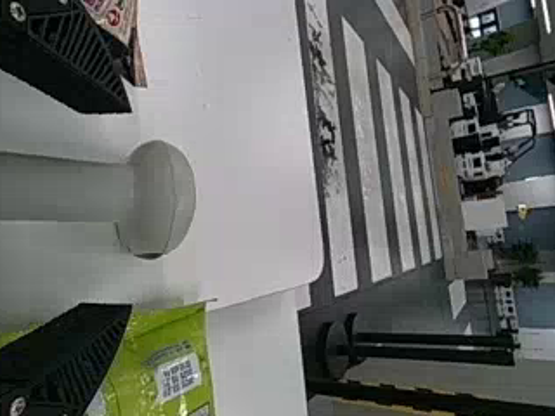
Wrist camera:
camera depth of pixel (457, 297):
6.5 m
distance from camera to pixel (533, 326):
12.4 m
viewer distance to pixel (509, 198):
13.0 m
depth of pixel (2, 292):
0.2 m
